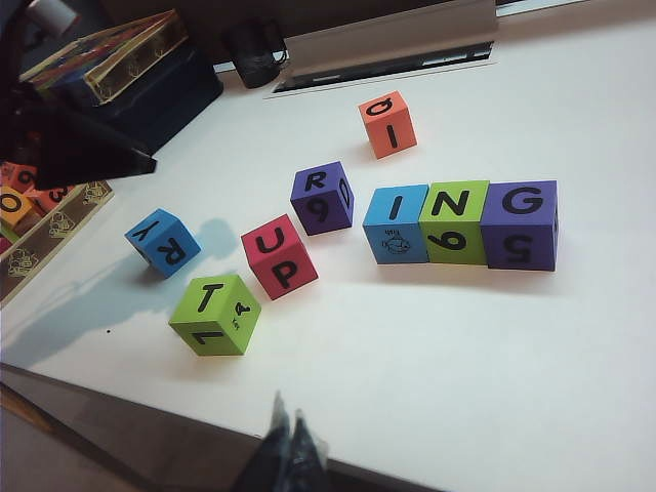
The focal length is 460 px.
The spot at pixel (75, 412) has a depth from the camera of 1.487 metres.
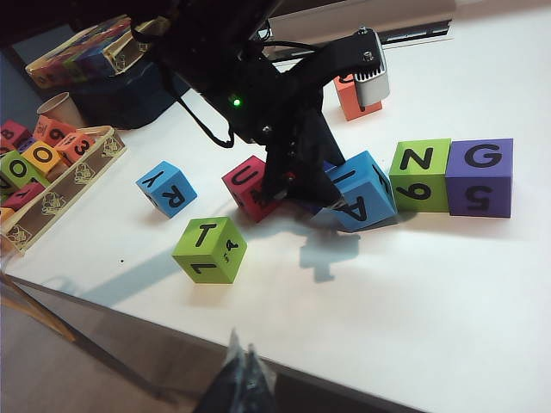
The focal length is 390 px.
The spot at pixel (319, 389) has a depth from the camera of 0.323 metres.
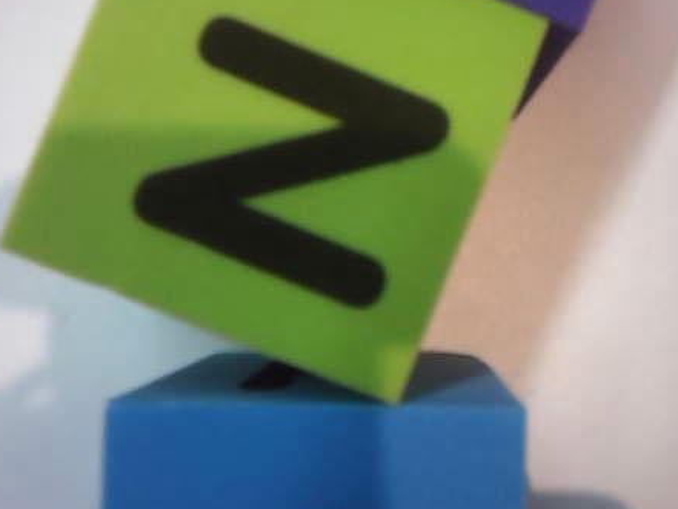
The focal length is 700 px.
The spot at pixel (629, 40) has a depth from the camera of 0.130 metres.
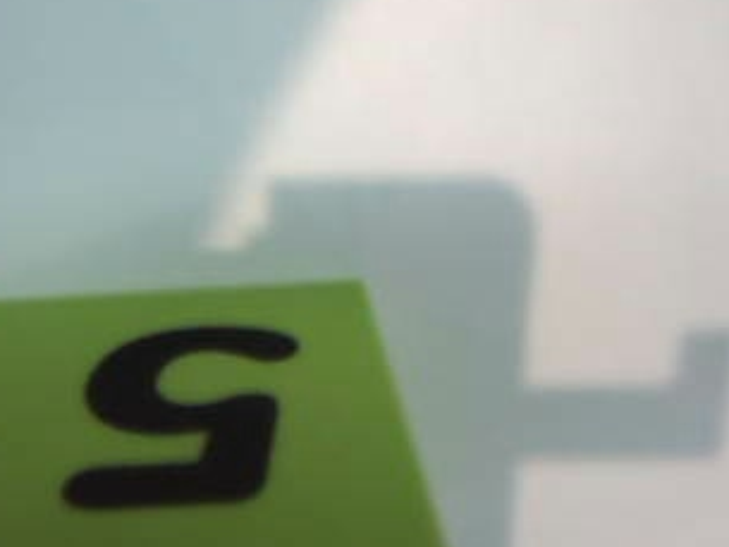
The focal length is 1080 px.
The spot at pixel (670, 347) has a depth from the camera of 0.138 metres.
